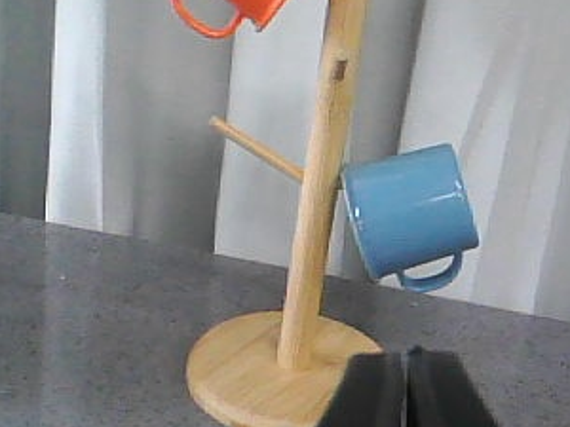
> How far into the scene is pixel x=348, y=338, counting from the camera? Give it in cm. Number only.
63.6
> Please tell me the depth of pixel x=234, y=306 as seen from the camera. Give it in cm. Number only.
68.2
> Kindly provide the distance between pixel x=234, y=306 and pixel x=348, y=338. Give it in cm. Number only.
9.3
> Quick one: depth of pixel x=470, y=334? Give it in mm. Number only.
680
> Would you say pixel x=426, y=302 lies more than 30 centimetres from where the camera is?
Yep
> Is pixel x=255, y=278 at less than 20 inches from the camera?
Nope
